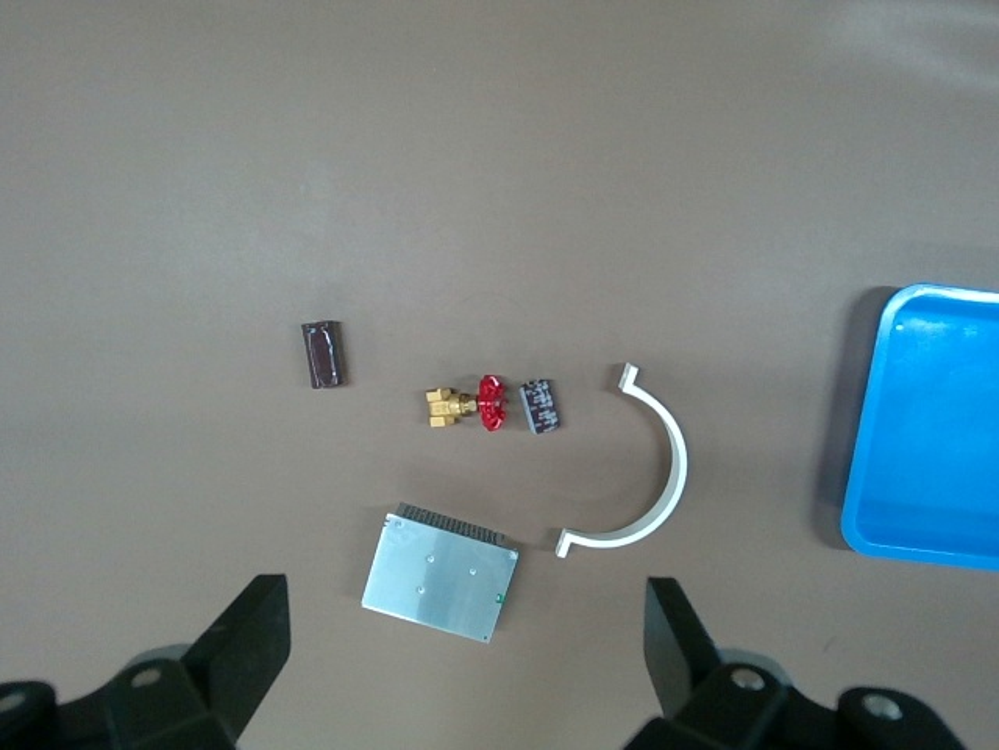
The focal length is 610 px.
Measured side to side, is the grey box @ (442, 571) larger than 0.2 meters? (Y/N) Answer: N
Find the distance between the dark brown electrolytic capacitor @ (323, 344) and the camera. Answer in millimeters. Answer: 567 millimeters
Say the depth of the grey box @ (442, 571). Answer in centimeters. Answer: 57.3 centimeters
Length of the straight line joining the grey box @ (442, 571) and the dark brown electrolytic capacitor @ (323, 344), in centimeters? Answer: 24.1 centimeters
